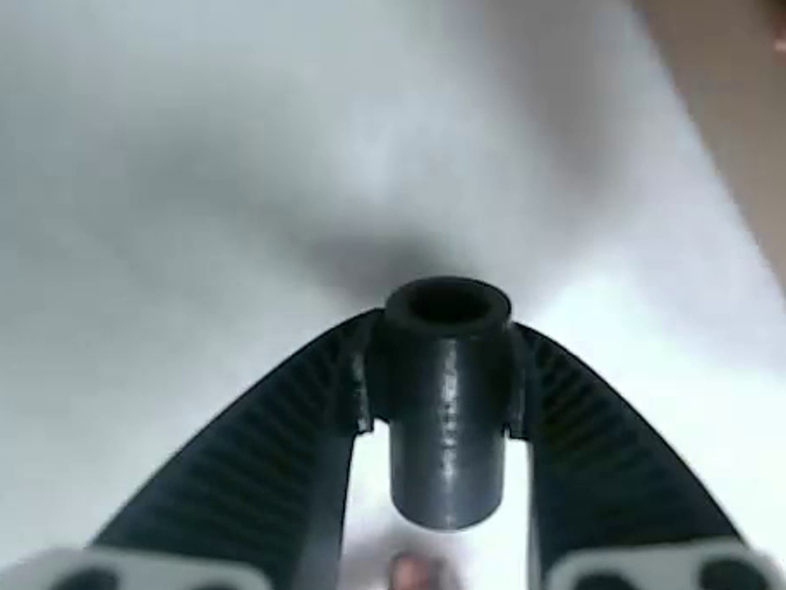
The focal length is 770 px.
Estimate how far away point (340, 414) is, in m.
0.11
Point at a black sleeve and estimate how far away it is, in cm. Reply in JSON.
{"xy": [448, 421], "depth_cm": 11.3}
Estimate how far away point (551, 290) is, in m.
0.14
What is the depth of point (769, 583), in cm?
7.7
